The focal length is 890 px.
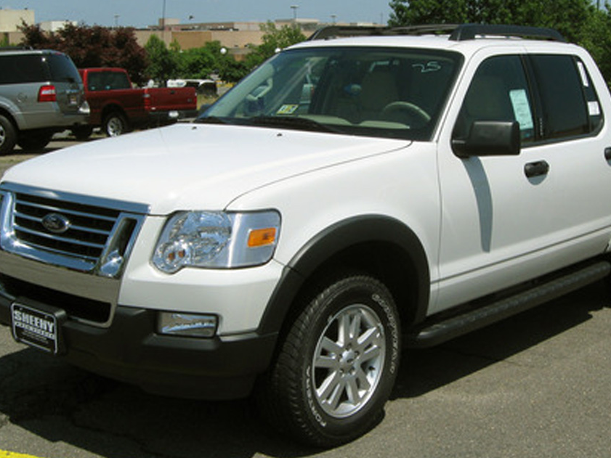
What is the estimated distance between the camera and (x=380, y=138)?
14.6 feet

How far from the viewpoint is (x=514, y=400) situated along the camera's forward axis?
180 inches

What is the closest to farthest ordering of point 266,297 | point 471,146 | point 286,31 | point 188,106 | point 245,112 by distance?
point 266,297
point 471,146
point 245,112
point 188,106
point 286,31

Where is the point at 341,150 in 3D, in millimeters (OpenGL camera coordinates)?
(166, 366, -4151)

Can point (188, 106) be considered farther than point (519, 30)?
Yes

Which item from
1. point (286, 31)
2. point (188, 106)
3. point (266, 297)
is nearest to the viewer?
point (266, 297)

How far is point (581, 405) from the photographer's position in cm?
450

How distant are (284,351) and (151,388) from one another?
559 mm

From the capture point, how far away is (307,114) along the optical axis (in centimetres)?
490

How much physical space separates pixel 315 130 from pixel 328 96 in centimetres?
38

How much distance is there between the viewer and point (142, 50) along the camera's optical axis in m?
49.9

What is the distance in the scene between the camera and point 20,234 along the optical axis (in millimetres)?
4067

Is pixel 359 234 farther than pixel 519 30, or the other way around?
pixel 519 30

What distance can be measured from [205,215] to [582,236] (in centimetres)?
282

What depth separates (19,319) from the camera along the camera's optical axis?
12.9 ft

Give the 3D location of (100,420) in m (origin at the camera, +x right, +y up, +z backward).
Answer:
(-0.98, -0.92, -4.29)

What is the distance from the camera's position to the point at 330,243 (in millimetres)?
3745

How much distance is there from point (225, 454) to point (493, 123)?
1987 millimetres

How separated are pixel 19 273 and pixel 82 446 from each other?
0.82m

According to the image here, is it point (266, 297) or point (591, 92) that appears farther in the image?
point (591, 92)

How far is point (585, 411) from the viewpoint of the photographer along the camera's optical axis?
441 centimetres

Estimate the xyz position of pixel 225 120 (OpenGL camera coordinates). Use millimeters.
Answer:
(-459, 622, -5132)

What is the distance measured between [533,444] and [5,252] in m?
2.54
